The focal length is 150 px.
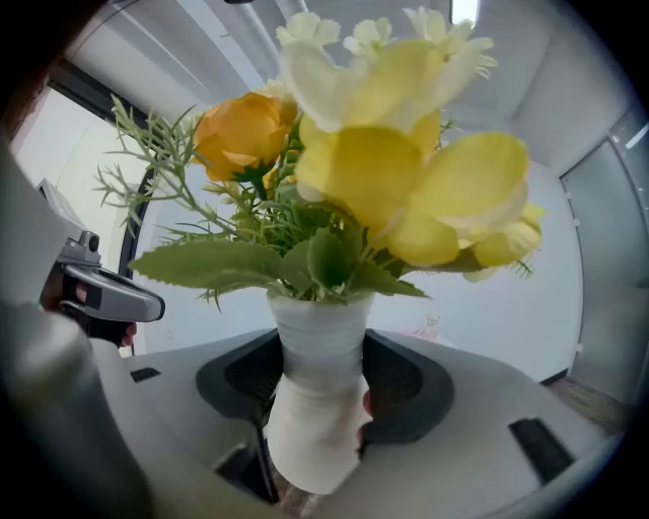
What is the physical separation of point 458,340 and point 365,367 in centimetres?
126.8

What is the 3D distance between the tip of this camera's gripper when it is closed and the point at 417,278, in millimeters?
1083

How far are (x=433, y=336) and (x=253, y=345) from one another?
1.076m

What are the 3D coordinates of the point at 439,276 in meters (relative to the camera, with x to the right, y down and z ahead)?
(0.798, 0.136, 0.921)

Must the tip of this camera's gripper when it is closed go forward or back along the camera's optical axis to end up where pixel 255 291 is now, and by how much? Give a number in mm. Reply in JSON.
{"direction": "forward", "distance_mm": 767}

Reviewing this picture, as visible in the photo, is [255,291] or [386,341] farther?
[255,291]

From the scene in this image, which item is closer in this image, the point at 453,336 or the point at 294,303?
the point at 294,303

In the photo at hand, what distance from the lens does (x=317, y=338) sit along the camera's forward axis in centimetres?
7.0

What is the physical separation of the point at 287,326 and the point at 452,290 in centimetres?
122.6

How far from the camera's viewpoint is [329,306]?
0.213 feet

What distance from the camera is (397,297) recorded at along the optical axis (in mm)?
990

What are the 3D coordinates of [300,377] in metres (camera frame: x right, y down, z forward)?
(-0.015, 0.073, 0.078)

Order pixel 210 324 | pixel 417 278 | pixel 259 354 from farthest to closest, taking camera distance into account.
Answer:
pixel 417 278
pixel 210 324
pixel 259 354

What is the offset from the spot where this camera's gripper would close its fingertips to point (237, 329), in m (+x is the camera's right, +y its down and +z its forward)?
(-0.467, 0.345, 0.615)

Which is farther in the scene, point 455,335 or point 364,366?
point 455,335

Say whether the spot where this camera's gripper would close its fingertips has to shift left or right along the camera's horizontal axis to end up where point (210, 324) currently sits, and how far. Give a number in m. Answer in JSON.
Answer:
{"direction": "left", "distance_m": 0.654}

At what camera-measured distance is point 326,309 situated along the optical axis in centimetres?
6.5

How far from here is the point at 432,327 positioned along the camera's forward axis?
0.777m

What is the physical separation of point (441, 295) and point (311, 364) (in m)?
1.173

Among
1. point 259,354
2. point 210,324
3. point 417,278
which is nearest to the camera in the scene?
point 259,354

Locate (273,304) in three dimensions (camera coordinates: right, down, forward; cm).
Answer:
(-2.6, 2.4, 7.3)

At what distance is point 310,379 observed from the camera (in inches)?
3.00

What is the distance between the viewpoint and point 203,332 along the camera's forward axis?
73.3 centimetres

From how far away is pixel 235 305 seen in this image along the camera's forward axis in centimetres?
72.5

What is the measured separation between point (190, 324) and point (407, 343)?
4.184 feet

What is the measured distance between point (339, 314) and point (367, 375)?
0.053 meters

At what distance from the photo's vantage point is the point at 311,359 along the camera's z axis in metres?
0.074
